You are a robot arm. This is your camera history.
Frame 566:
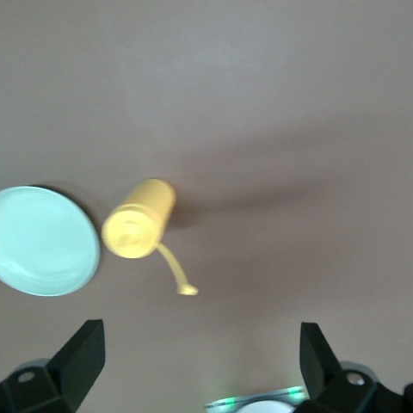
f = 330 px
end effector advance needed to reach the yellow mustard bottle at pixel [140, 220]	22.7 cm
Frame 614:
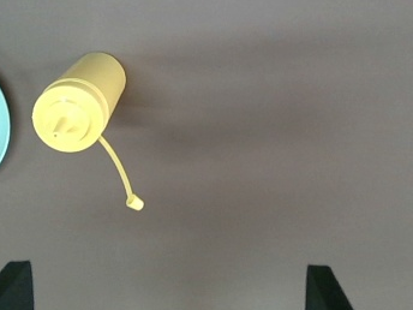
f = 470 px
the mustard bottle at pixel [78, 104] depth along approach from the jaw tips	24.2 cm
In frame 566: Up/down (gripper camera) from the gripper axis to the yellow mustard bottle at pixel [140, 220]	up
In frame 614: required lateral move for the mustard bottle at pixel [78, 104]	left
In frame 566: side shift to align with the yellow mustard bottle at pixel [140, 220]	8.9 cm left
